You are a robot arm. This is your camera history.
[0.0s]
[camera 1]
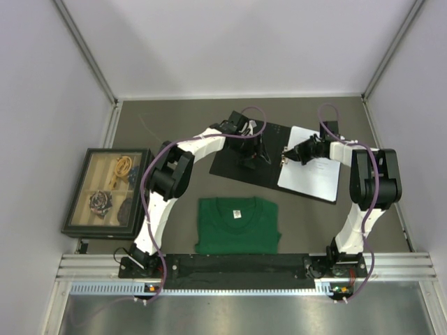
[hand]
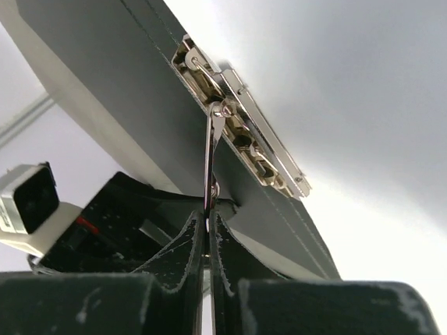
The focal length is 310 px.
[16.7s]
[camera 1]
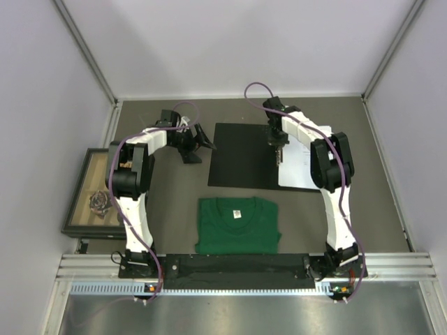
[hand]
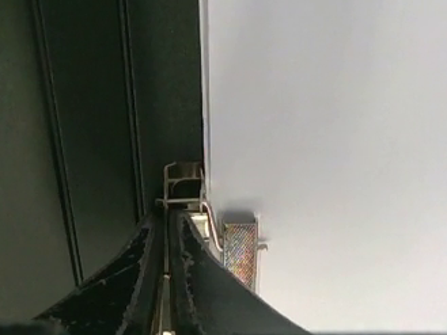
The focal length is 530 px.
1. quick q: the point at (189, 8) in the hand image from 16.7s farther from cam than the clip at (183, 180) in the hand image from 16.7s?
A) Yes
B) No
B
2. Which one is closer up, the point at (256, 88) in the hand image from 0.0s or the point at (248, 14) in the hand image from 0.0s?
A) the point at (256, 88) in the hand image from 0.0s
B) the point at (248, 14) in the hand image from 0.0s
B
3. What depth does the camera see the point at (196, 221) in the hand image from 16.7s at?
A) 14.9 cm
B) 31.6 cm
A
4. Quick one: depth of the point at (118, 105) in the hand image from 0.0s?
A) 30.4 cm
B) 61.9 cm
A
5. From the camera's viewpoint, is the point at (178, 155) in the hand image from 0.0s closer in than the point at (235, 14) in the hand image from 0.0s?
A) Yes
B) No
B
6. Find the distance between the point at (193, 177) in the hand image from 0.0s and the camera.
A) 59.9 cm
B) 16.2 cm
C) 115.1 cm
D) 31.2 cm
D
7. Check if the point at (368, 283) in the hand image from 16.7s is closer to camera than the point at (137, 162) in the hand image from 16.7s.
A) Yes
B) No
B
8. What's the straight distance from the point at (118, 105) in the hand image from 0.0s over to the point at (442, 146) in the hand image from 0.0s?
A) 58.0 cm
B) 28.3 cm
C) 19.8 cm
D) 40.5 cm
B
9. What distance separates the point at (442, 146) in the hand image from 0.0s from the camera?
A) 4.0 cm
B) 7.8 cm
B
